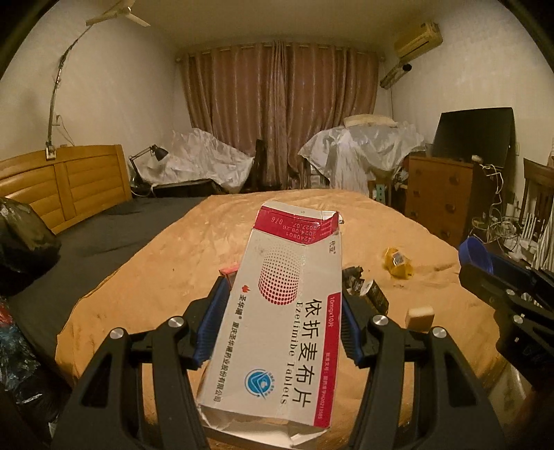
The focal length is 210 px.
**Question:** How far away from the viewer does the point at (356,150) sit?
**Answer:** 2.00 m

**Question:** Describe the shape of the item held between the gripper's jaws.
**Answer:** It is a rectangular box, longer than it is wide.

**Question:** Of the two, the box located at (287,312) and the point at (103,227), which one is farther back?
**Answer:** the point at (103,227)

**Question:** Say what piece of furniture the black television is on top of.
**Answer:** A brown wooden chest of drawers.

**Question:** Check the photo: how much farther is the point at (174,113) than the point at (136,129)?
**Answer:** 0.74 m

**Question:** how far between the point at (289,297) and the box located at (287,312)
**Answer:** 0.01 m

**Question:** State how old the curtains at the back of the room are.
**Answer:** Can't tell from the photo.

